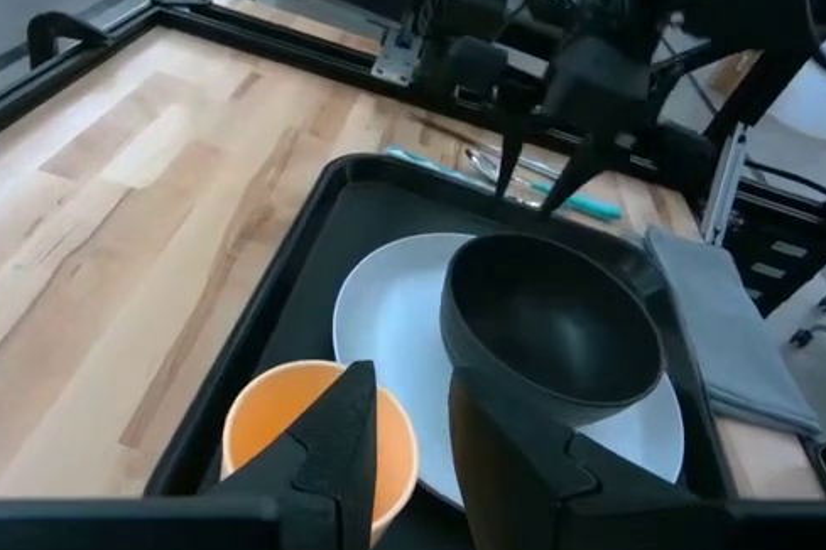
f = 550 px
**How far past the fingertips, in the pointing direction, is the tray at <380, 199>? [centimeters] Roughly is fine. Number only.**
44

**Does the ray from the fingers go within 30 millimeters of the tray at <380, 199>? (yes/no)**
No

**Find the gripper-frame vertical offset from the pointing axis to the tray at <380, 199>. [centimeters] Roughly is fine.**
5 down

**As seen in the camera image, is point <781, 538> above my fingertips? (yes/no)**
No

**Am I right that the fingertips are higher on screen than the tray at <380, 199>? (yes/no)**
No

